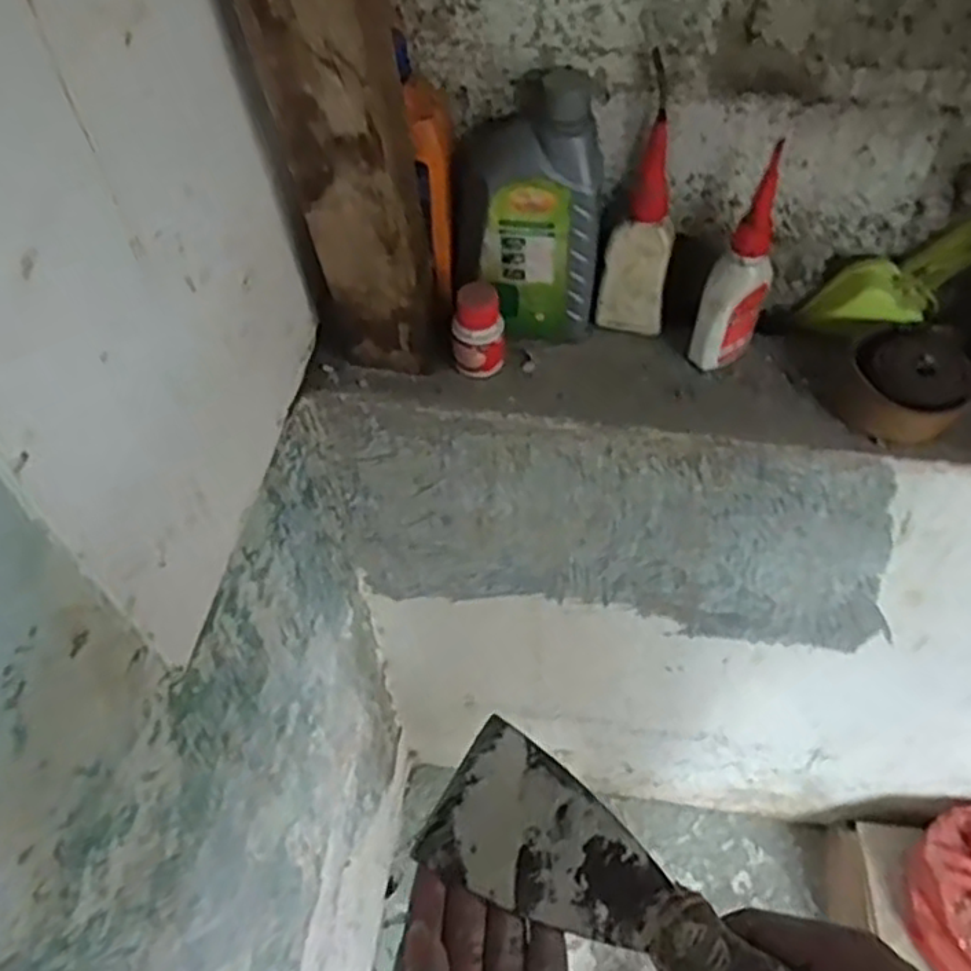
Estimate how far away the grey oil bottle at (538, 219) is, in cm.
65.0
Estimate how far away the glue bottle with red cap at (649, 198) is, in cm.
64.2
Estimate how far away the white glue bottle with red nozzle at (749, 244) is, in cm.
63.6
